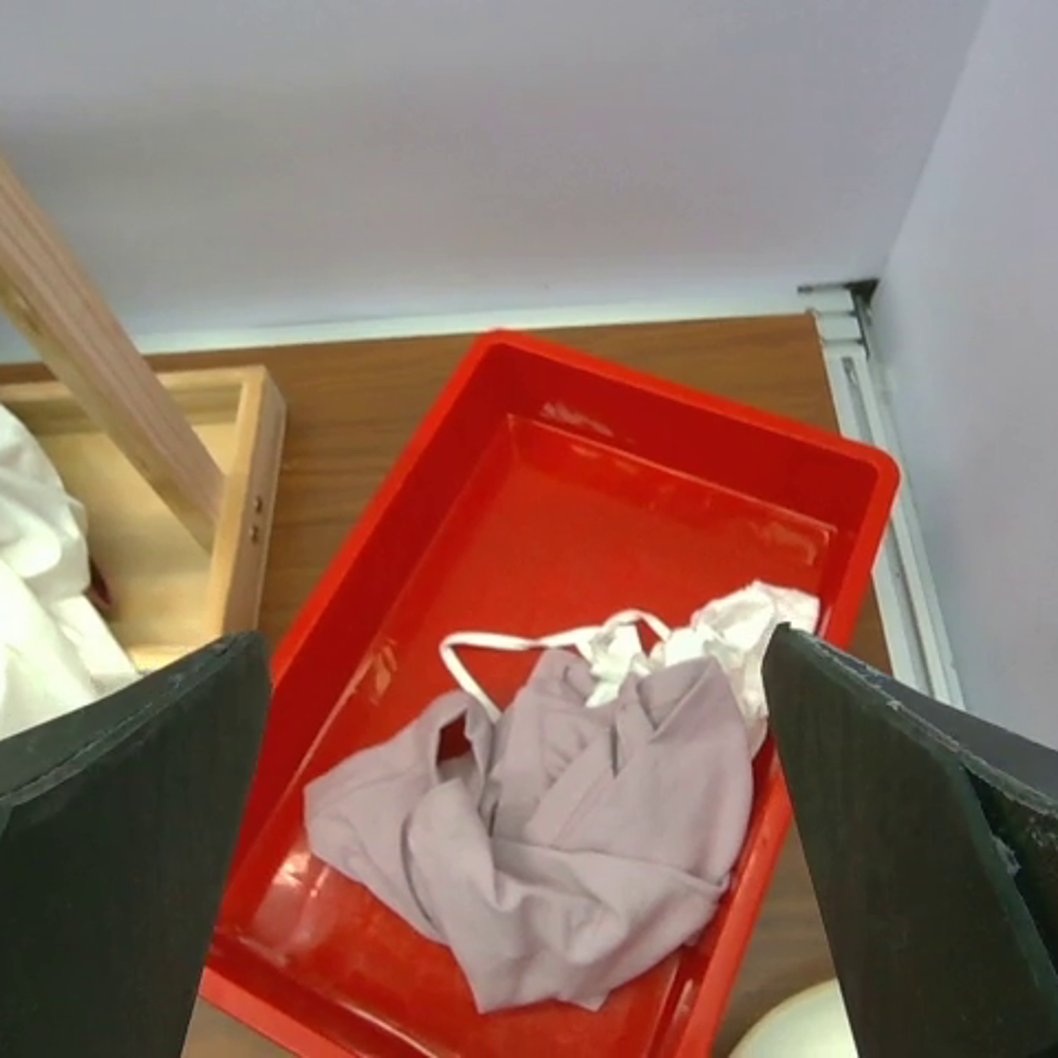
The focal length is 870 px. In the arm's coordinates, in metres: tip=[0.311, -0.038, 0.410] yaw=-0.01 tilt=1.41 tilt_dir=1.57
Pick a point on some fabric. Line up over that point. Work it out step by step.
Fabric: pixel (565, 854)
Going straight down, the gripper lands at: (582, 912)
Offset right in the image ≈ -0.007 m
Offset up in the image ≈ 0.027 m
Image right, in the arm's axes = (cos(yaw), sin(yaw)) = (cos(-0.01), sin(-0.01)) = (1.000, -0.010)
Image up, in the arm's axes = (-sin(yaw), cos(yaw)) = (0.010, 1.000)
Move = offset right × image right + offset up × image up = -0.007 × (1.000, -0.010) + 0.027 × (0.010, 1.000) = (-0.007, 0.027) m
Target = tip + move = (0.311, -0.038) + (-0.007, 0.027) = (0.304, -0.011) m
Distance to move = √((-0.007)² + 0.027²) = 0.028 m
Lined up already (within 0.02 m)? 0.028 ≥ 0.02, so no
